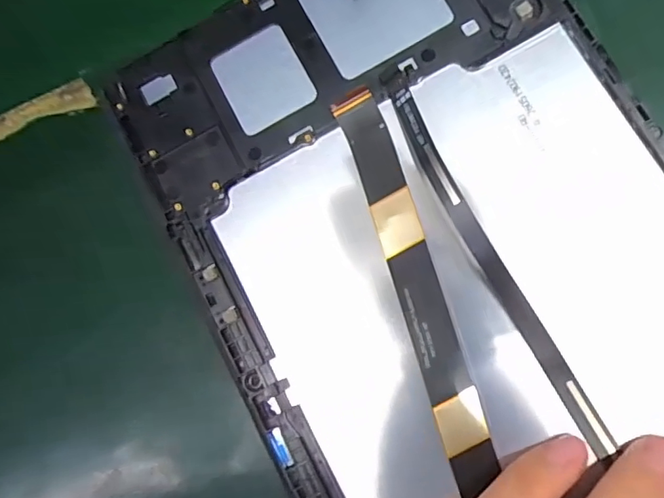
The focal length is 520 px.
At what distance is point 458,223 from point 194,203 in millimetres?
86

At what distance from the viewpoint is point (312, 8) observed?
178 mm

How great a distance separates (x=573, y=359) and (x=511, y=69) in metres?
0.09

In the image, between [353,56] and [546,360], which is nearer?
[546,360]

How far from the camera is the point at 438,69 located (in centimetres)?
16.8

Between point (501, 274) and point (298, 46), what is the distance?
101mm

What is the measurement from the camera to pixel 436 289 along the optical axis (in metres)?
0.16

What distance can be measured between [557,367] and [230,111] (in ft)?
0.43

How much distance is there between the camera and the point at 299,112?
0.573 ft

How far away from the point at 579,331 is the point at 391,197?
0.07 metres

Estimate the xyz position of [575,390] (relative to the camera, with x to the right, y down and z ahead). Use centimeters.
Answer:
(7.0, 4.0, 14.7)

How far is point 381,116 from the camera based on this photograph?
0.555ft

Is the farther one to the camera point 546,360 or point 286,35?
point 286,35

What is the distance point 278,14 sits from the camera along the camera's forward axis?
180 mm

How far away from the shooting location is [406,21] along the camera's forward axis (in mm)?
173

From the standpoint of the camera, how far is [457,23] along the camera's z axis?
0.17 meters

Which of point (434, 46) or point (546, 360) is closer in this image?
point (546, 360)

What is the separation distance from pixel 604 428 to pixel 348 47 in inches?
5.56

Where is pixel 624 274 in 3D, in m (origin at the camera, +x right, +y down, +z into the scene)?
(0.088, 0.008, 0.154)

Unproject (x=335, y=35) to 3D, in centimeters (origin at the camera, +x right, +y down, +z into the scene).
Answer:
(0.1, -7.2, 17.6)

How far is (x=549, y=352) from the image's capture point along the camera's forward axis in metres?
0.15
